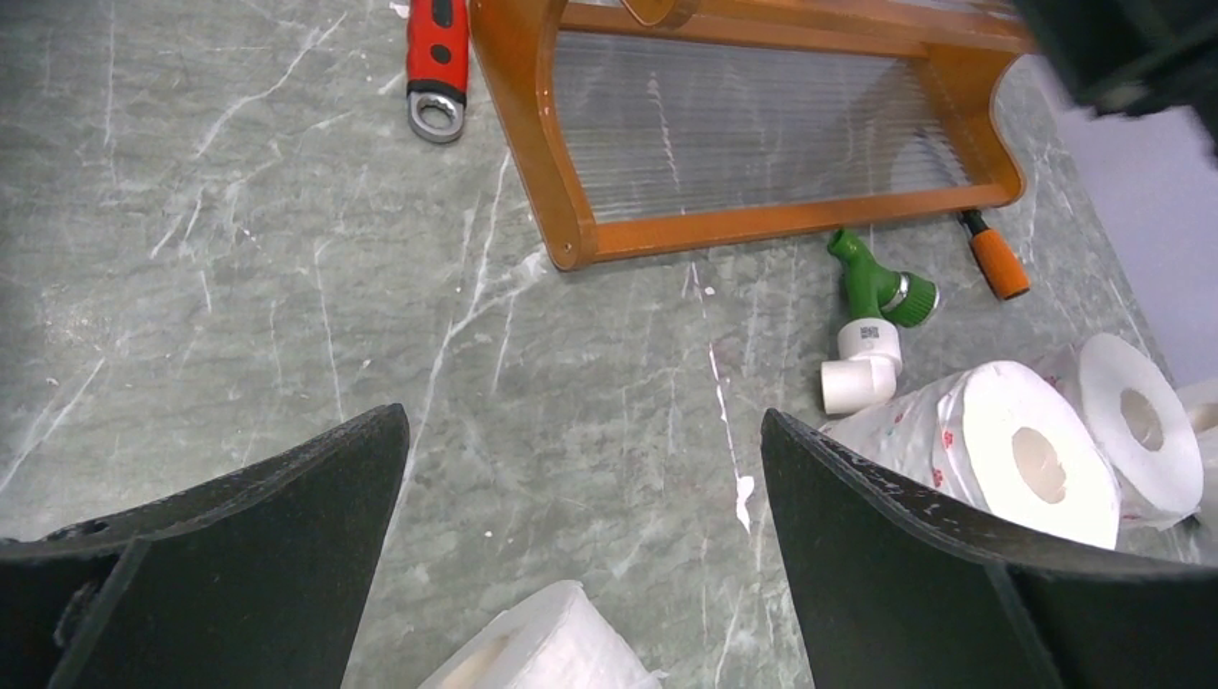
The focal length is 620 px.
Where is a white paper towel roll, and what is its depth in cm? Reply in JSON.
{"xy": [547, 646], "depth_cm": 19.2}
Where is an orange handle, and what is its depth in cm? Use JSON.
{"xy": [1000, 264], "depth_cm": 54.4}
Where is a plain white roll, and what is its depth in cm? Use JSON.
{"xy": [1102, 373], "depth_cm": 36.2}
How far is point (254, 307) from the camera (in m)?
0.28
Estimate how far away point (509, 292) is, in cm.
34.1
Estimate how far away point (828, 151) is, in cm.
52.0
